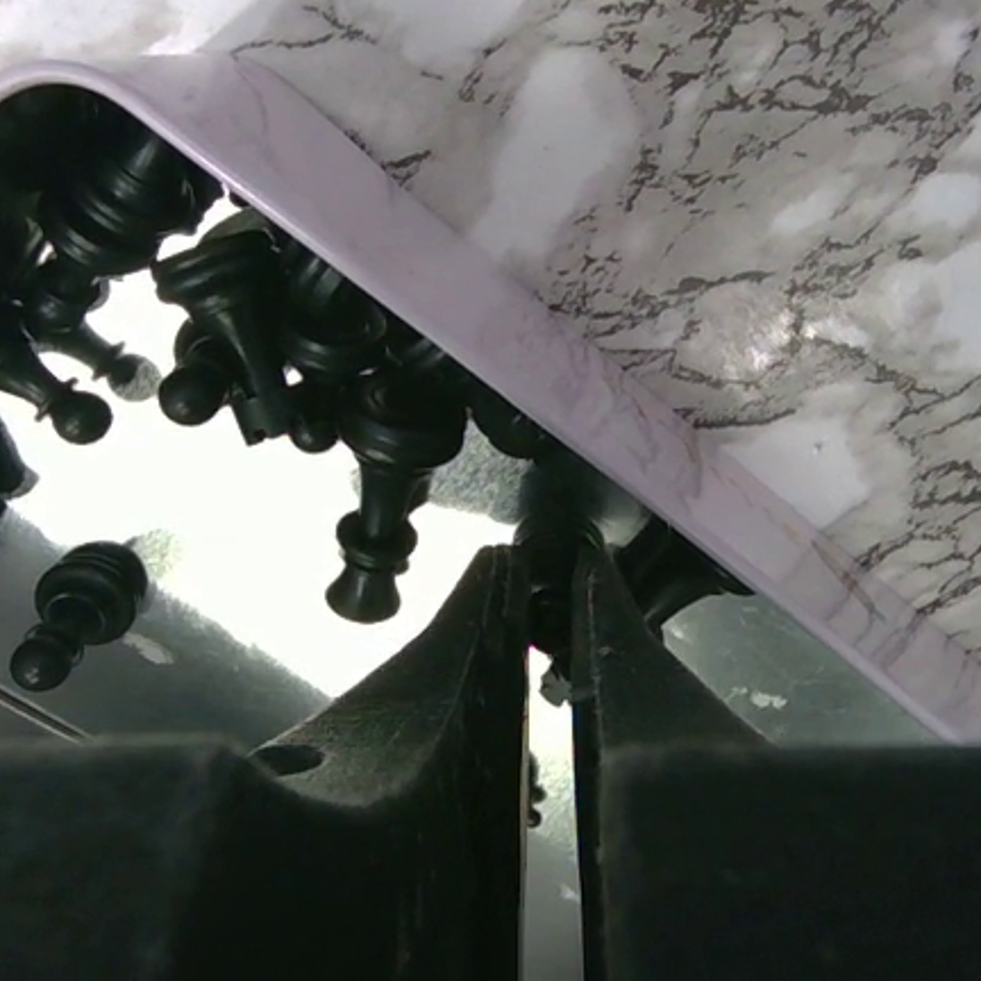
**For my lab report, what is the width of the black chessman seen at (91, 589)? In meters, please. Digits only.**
0.014

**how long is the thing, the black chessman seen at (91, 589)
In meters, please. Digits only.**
0.027

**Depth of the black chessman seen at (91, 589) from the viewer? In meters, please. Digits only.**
0.157

